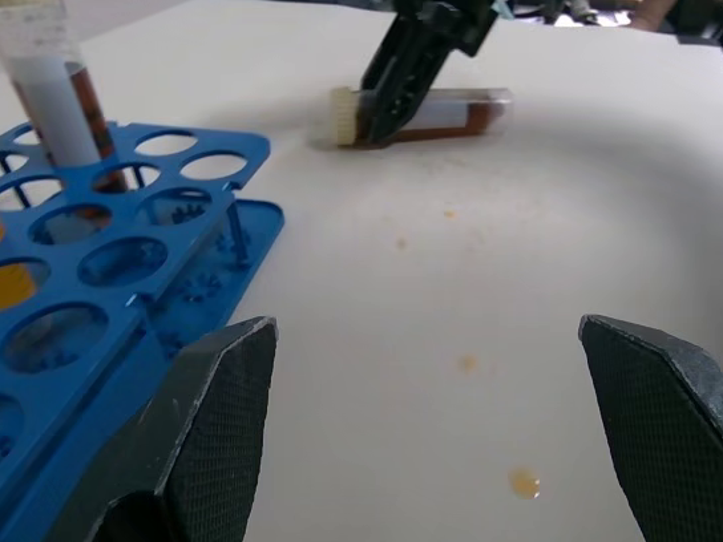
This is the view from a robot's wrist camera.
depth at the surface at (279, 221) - 26.5 centimeters.
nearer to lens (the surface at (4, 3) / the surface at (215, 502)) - The surface at (215, 502).
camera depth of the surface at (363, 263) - 24.3 centimeters.
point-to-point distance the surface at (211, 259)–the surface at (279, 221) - 4.3 centimeters.
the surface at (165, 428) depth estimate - 6.5 centimeters.
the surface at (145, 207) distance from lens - 20.9 centimeters.
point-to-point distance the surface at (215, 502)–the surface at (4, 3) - 20.1 centimeters.
